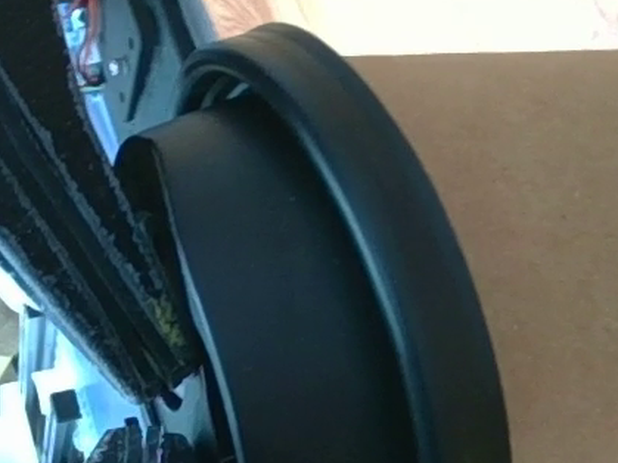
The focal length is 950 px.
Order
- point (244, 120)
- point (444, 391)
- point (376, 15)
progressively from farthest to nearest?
point (376, 15)
point (244, 120)
point (444, 391)

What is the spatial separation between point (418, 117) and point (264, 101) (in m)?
0.018

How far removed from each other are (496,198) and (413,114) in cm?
1.4

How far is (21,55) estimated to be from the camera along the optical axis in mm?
103

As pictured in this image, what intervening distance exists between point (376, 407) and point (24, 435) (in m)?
1.056

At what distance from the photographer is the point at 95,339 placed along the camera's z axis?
118 mm

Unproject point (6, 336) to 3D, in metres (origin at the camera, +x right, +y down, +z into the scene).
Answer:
(-0.431, 0.148, 1.308)

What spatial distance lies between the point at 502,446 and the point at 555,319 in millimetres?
15

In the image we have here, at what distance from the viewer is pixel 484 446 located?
0.327 ft

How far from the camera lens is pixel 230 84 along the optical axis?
0.128 meters

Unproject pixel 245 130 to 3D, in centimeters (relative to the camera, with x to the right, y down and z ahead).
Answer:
(-0.8, -1.2, 11.8)

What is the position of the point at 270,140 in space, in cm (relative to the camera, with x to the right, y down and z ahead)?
(-0.5, -1.1, 11.6)

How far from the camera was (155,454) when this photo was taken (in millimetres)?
125

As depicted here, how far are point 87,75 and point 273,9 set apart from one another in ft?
0.711

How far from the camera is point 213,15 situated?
389 millimetres

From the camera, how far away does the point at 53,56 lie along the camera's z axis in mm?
105

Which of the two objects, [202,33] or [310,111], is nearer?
[310,111]

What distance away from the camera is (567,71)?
133 millimetres

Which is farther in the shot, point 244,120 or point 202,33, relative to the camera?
point 202,33

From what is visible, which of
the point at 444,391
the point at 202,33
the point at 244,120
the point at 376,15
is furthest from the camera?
the point at 202,33

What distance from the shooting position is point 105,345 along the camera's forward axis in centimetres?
11.9
